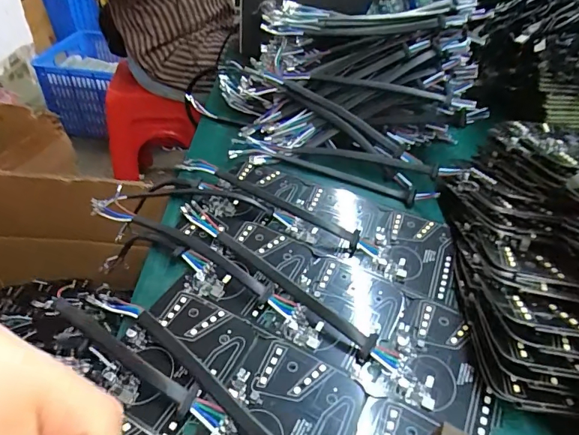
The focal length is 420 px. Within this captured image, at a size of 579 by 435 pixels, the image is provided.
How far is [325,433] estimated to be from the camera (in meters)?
0.246

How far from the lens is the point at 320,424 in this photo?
24.9 cm

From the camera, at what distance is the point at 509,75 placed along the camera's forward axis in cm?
53.4

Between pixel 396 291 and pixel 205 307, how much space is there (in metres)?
0.148

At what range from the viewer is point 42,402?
0.557 ft

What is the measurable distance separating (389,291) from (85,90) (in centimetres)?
150.2

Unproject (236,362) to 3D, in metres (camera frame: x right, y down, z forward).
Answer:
(-0.034, 0.095, 0.274)

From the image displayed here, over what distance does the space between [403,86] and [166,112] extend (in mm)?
797

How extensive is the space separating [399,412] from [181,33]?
3.149 feet

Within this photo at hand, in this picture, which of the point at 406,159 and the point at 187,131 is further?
the point at 187,131

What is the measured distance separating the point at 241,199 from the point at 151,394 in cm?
18.7

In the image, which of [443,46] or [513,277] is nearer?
[513,277]

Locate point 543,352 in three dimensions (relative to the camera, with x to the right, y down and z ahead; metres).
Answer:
(0.152, 0.081, 0.252)

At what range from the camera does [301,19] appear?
0.496m

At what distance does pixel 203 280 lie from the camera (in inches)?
12.73

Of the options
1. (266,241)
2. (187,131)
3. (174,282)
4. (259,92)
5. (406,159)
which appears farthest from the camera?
(187,131)

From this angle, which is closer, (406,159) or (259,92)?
(406,159)

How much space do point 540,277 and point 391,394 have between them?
131mm

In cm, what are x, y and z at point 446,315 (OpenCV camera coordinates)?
(11.9, 7.4, 31.8)

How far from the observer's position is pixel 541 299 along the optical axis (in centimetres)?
27.8

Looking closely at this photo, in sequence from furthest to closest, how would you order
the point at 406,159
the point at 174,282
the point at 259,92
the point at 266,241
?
the point at 259,92 > the point at 406,159 > the point at 266,241 > the point at 174,282

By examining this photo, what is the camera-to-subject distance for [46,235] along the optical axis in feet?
2.798

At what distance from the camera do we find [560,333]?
251mm
